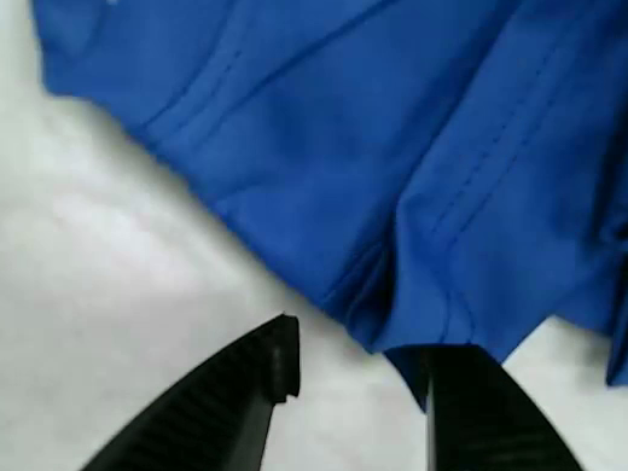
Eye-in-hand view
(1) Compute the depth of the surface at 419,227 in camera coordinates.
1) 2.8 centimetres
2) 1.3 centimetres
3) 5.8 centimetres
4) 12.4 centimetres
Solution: 4)
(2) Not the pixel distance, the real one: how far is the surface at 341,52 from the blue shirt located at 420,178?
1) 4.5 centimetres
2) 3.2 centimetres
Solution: 2)
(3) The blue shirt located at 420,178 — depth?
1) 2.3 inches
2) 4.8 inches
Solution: 2)
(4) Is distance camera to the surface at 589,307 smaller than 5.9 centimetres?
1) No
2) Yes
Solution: 1)
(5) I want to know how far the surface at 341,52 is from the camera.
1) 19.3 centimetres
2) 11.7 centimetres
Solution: 2)
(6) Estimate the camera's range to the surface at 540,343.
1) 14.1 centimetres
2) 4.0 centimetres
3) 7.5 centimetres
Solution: 1)
